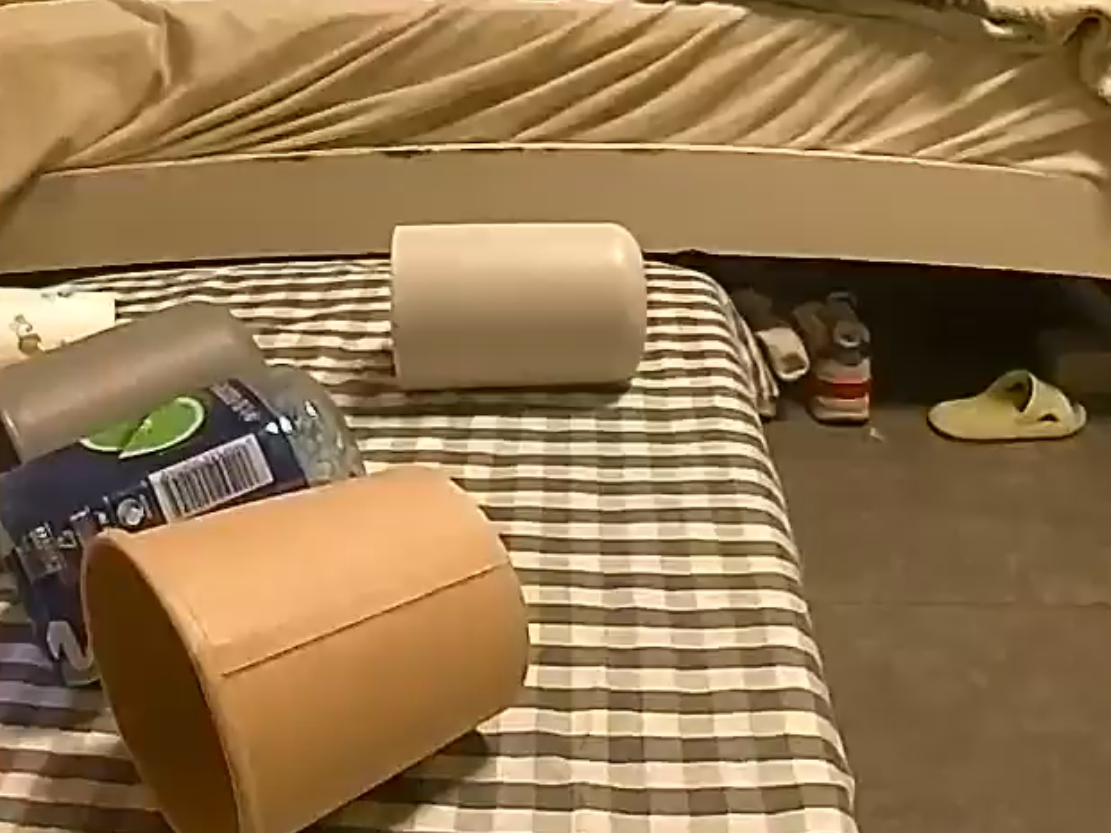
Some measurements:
how wide would u say the tan cup located at <285, 654> is
Answer in a sentence.
The tan cup located at <285, 654> is approximately 7.2cm in width.
